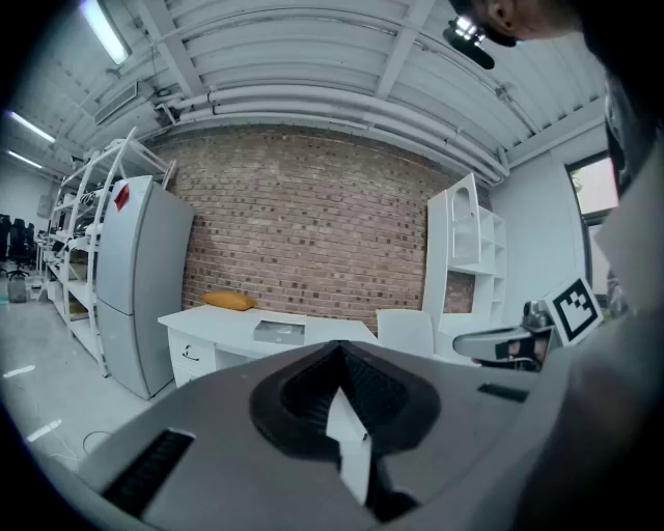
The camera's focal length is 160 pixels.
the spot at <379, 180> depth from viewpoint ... 1.36 m
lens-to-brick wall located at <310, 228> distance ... 1.25 m
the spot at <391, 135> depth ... 1.25 m
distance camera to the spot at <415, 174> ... 1.42 m
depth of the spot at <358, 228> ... 1.31 m
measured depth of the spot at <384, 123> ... 1.14 m
